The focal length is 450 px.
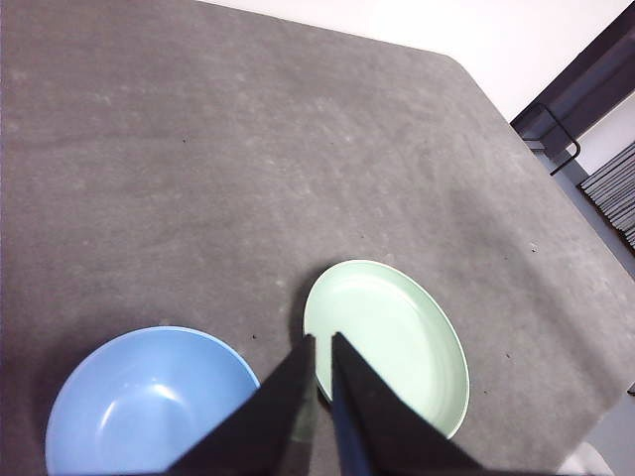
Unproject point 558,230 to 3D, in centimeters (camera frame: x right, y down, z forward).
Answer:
(44.6, -1.5, 86.7)

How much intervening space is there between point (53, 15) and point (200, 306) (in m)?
0.396

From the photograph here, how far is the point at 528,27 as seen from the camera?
3.835 feet

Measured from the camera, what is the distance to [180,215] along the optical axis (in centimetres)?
45.0

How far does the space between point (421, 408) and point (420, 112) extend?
0.587m

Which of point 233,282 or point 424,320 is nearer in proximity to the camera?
point 233,282

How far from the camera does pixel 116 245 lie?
0.399 metres

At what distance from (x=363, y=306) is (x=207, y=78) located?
0.362 m

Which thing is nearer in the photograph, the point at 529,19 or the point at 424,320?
the point at 424,320

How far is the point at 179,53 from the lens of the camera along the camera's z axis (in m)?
0.599

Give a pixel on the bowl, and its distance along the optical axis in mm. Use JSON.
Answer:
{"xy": [150, 402], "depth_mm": 337}

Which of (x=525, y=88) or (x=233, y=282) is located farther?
(x=525, y=88)

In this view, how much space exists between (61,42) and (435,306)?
0.518 m

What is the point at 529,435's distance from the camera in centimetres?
51.8

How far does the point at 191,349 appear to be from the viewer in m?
0.340

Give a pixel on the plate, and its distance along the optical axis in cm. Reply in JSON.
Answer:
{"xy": [392, 338], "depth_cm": 49.1}

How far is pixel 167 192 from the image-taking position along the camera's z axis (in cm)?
45.8

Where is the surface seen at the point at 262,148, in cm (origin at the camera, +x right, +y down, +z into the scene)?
(-8.0, -11.5, 57.3)

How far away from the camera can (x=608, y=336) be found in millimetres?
737
